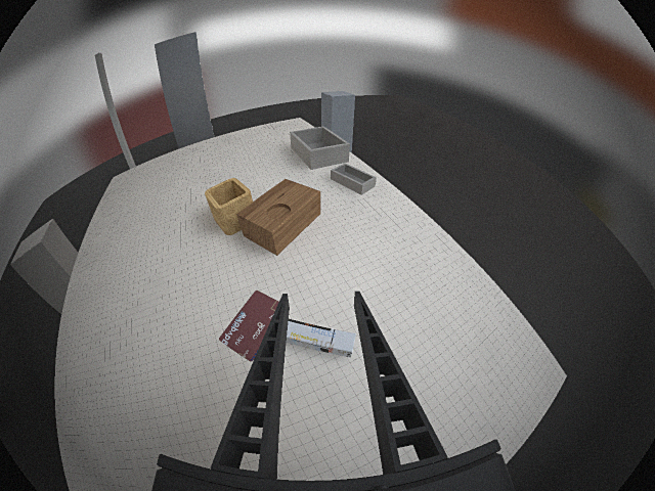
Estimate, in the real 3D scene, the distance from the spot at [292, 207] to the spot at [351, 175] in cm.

20.5

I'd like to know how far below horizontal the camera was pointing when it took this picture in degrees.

47

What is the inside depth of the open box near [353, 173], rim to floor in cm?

1.8

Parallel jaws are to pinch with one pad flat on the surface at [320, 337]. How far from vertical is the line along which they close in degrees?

0

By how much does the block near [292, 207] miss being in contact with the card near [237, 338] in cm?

6.5

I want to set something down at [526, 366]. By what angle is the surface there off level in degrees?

0

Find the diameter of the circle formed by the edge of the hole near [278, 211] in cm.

3.7

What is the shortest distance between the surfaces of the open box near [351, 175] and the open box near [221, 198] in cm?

18.3

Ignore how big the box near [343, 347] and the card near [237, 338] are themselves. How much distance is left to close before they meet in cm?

0.8

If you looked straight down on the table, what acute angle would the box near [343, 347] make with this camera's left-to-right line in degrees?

13

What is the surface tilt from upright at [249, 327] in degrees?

90

